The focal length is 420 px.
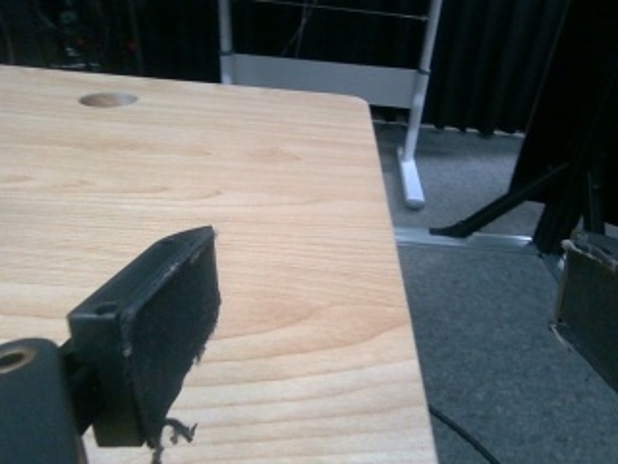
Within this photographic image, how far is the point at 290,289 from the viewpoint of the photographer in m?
0.20

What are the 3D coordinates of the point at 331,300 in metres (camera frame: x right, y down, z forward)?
(0.011, 0.032, 0.193)

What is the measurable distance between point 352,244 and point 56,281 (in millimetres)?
141

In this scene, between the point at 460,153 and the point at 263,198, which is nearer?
the point at 263,198

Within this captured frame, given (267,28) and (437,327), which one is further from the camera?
(267,28)

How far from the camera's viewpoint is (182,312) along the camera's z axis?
82 mm

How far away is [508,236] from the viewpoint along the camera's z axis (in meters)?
1.28

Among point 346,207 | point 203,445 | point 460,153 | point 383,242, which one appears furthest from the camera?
point 460,153

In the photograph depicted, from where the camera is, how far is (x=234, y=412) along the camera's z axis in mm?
145

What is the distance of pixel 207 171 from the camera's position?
29.7 centimetres

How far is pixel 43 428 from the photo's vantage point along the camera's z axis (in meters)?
0.05

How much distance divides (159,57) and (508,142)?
5.468 ft

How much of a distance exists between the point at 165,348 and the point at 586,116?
1073 mm

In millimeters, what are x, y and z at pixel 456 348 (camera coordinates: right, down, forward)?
(332, 263, 918)

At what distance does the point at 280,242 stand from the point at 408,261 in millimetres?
1006

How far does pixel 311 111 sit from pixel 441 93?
68.63 inches

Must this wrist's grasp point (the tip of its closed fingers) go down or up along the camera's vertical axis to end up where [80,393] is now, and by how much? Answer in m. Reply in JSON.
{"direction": "down", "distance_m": 0.017}

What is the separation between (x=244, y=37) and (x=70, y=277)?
1698 mm

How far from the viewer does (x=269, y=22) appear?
1670 millimetres

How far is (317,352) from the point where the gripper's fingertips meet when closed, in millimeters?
72

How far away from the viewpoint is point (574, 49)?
2.905 ft

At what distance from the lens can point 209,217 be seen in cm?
24.6

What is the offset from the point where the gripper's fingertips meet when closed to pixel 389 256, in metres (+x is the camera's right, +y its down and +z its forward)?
(0.025, 0.007, 0.112)

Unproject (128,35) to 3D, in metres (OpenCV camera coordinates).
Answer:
(-0.690, -0.754, 1.668)

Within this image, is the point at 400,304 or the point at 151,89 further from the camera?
the point at 151,89

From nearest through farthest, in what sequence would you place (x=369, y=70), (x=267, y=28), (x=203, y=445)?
(x=203, y=445) < (x=369, y=70) < (x=267, y=28)

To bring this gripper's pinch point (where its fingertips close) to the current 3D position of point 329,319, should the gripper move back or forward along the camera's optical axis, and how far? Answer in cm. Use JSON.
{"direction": "forward", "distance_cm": 7.1}
